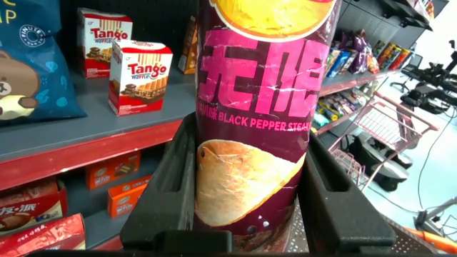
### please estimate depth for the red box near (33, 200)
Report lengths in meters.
About 0.586 meters

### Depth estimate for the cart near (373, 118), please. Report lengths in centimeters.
About 174.3 centimeters

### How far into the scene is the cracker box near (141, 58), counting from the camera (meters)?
About 0.412 meters

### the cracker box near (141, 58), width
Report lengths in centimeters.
About 10.5 centimeters

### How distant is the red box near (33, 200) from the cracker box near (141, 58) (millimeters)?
About 489 millimeters

